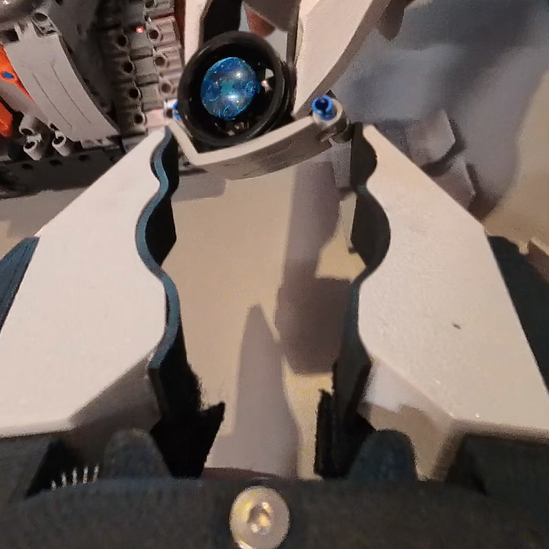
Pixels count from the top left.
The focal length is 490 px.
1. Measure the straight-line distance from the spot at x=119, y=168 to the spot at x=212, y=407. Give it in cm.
12 cm
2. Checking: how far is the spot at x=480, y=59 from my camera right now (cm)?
24 cm
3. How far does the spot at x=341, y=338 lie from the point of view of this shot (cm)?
20 cm
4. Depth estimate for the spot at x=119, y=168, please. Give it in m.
0.11 m
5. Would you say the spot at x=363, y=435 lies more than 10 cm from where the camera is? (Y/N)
Y
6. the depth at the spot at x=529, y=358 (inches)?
3 in
